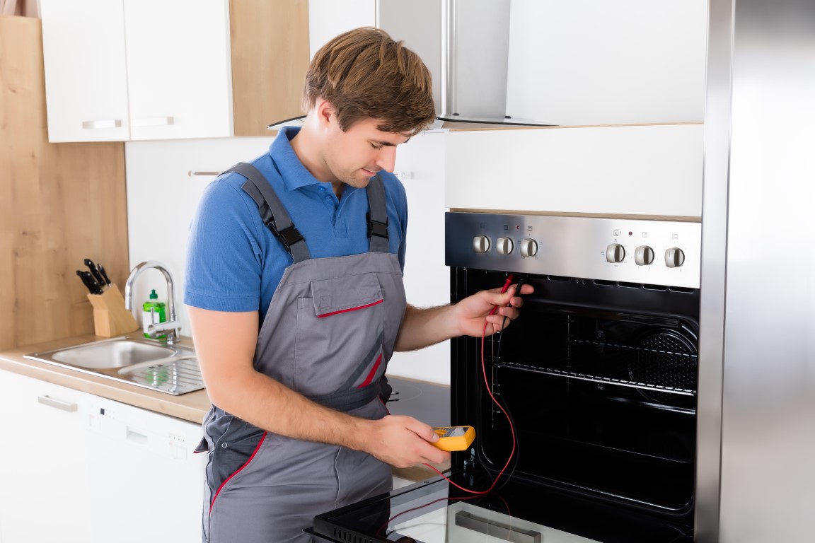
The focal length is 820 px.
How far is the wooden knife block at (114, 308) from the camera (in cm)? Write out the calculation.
Edges: (103, 287), (123, 334)
True span parallel to the image plane ≈ 17.9 cm
Span in pixels = √((123 - 103)² + (334 - 287)²) = 51 px
Depth = focal length × true span / span in pixels = 820 × 17.9 / 51 = 287.8 cm
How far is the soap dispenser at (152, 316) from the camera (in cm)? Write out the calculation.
Edges: (154, 289), (154, 338)
True span parallel to the image plane ≈ 16.6 cm
Span in pixels = 338 - 289 = 49 px
Depth = focal length × true span / span in pixels = 820 × 16.6 / 49 = 277.8 cm
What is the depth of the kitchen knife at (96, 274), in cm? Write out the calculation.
Edges: (86, 258), (106, 285)
True span parallel to the image plane ≈ 11.5 cm
Span in pixels = √((106 - 86)² + (285 - 258)²) = 34 px
Depth = focal length × true span / span in pixels = 820 × 11.5 / 34 = 277.4 cm
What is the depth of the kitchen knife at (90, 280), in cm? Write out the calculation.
Edges: (81, 270), (98, 294)
True span parallel to the image plane ≈ 10.1 cm
Span in pixels = √((98 - 81)² + (294 - 270)²) = 29 px
Depth = focal length × true span / span in pixels = 820 × 10.1 / 29 = 285.6 cm
